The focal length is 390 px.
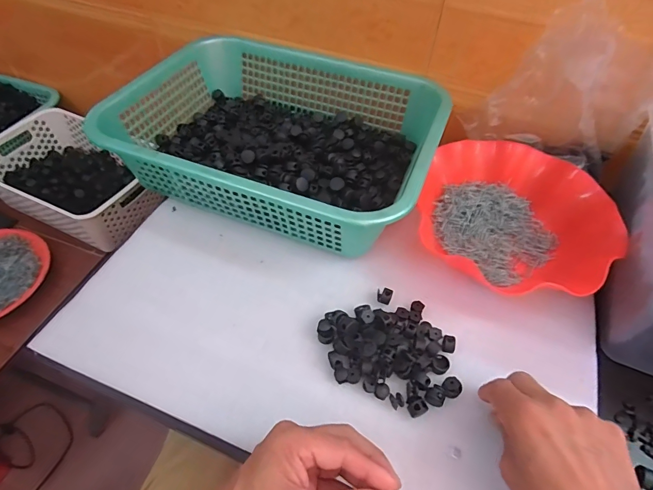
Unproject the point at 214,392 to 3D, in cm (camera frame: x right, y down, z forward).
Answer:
(-10.8, 14.2, 38.0)

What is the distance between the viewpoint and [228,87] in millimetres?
628

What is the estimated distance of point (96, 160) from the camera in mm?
792

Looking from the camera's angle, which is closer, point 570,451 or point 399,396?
point 570,451

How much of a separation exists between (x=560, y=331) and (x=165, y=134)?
54.6cm

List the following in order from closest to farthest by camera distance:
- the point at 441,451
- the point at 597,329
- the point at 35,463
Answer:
the point at 441,451 < the point at 597,329 < the point at 35,463

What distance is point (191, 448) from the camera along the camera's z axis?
467 mm

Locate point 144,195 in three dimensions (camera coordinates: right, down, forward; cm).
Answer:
(-33.2, -9.0, 71.8)

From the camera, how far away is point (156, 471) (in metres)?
0.47

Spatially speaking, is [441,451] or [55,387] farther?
[55,387]

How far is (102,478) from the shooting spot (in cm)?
98.8

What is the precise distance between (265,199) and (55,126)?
0.68m

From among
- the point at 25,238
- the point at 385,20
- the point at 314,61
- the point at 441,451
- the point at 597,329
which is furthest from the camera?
the point at 25,238

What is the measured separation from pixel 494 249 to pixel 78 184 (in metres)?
0.76

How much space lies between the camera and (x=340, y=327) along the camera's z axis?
1.237 ft

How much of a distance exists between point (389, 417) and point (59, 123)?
34.67 inches

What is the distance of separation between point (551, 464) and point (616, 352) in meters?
0.19

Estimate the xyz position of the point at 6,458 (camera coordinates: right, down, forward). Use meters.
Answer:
(-0.740, 0.493, 0.911)

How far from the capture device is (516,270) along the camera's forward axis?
18.03 inches

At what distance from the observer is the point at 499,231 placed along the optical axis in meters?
0.48

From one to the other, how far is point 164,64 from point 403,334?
480mm

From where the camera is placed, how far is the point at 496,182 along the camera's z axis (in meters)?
0.51

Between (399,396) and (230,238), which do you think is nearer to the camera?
(399,396)
